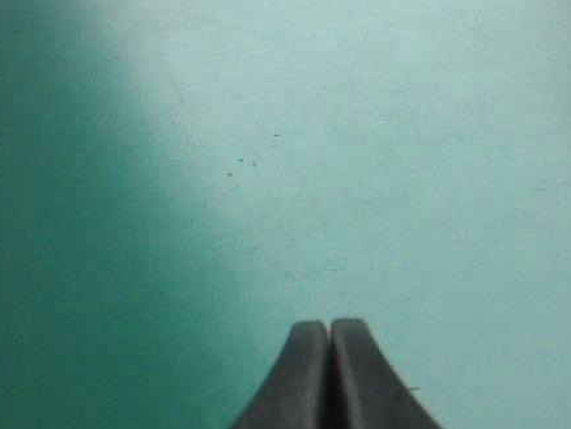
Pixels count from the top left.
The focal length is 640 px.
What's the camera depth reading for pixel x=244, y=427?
8.3 centimetres
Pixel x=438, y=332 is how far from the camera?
29.4 centimetres
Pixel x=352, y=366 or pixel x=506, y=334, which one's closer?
pixel x=352, y=366
